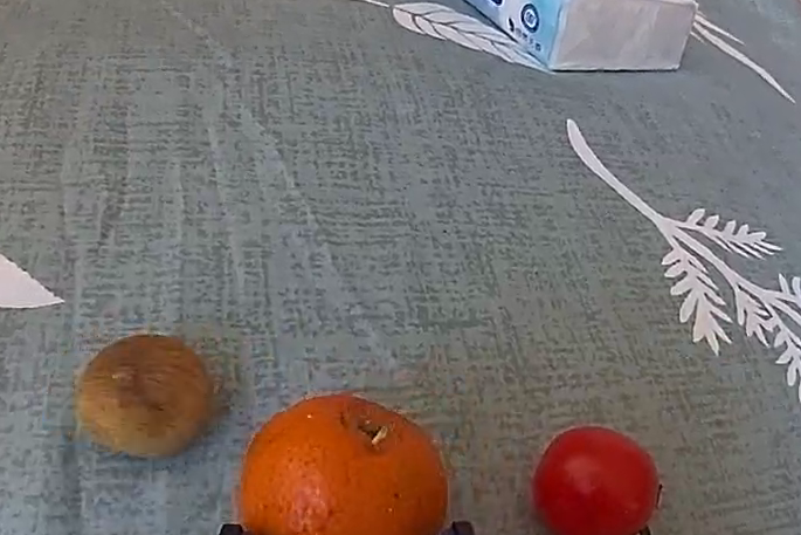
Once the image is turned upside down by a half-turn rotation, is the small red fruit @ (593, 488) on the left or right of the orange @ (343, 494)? left
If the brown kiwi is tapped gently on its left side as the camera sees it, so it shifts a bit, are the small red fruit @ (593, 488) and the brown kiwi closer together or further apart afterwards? closer together
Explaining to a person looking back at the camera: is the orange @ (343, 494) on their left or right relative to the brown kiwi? left
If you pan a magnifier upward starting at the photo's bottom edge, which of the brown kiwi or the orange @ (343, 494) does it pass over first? the orange
